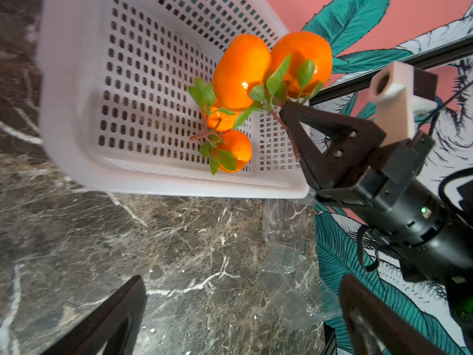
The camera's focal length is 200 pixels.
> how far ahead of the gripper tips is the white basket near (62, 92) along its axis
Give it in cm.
6.0 cm
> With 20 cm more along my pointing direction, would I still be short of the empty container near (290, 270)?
yes
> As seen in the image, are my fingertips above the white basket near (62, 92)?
no
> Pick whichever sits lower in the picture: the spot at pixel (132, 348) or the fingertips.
the spot at pixel (132, 348)
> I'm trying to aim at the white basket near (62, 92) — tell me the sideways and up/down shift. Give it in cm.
10.3 cm left; 7.5 cm up
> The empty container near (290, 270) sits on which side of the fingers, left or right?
right
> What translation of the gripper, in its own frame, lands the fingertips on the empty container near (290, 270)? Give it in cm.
12.1 cm right; 33.0 cm down; 26.8 cm forward
